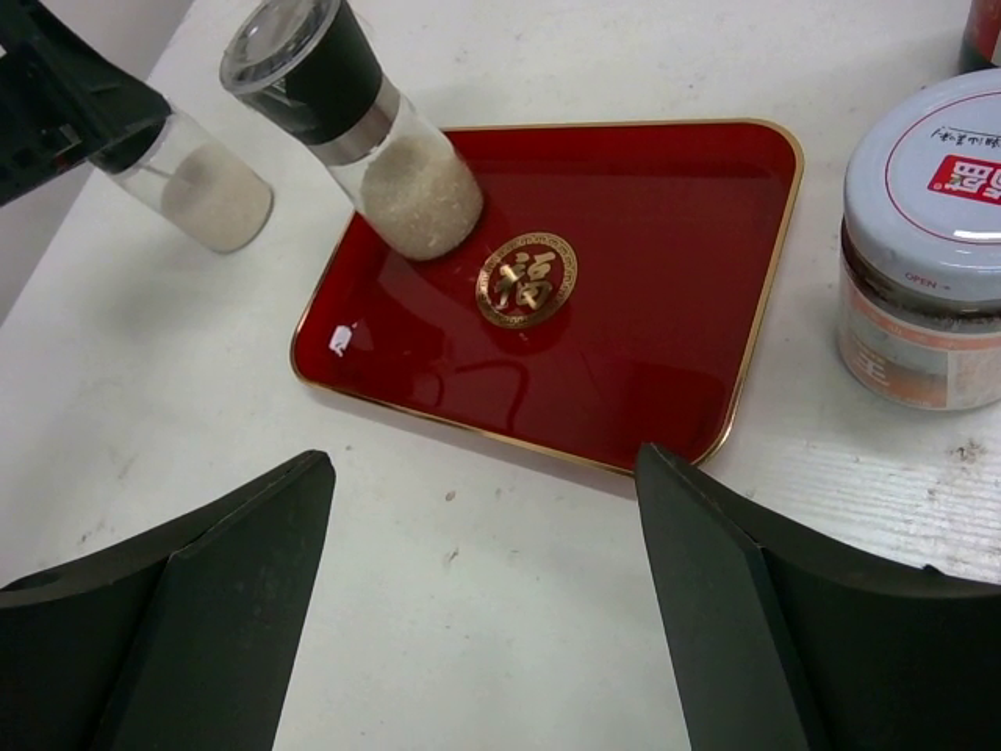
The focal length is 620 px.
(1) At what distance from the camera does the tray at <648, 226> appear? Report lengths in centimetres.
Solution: 29.1 cm.
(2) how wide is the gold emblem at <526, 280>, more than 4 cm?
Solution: Yes.
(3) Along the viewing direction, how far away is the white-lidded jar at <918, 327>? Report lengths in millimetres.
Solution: 166 mm.
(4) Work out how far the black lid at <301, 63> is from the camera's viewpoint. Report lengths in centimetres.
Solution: 23.1 cm.
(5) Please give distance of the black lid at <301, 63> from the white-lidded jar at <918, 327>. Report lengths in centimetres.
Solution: 22.7 cm.
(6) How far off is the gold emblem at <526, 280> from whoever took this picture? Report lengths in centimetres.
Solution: 31.0 cm.
